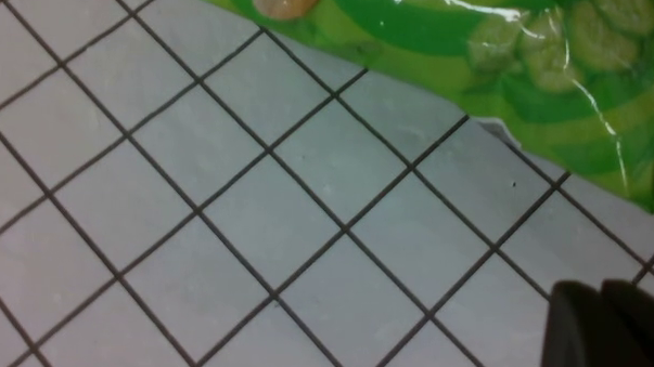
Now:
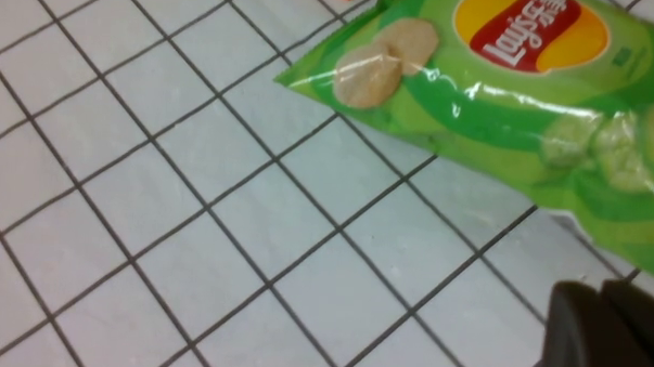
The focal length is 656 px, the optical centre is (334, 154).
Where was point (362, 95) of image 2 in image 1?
[284, 5]
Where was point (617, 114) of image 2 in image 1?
[544, 10]
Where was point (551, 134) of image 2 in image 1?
[478, 37]
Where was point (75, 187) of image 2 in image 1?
out of view
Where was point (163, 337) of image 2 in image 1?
[87, 270]
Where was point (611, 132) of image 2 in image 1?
[538, 31]
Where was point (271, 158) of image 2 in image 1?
[194, 80]
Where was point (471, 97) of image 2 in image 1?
[396, 1]
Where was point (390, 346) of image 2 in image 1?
[325, 264]
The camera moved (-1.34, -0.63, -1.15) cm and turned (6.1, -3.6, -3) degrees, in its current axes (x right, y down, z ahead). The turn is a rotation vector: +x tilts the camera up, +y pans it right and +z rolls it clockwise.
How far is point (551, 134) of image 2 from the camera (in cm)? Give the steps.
Same point in image 1: (478, 37)
Lens distortion: small
With the camera's turn undone = (478, 37) rotated by (-6.1, 3.6, 3) degrees = (524, 115)
Parallax in x = 524 - 551 = -27 px
Pixels from centre = 524 - 334 = 190 px
Depth = (focal length · move right - pixels from centre · move ahead) / parallax = (656 · (-1.34) - 190 · (-1.15)) / (-27) = (-879.04 - (-218.5)) / (-27) = -660.54 / (-27) = 24.5 cm
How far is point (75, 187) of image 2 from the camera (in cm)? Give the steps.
Same point in image 1: out of view, so can't triangulate
Estimated depth ≈ 30.6 cm
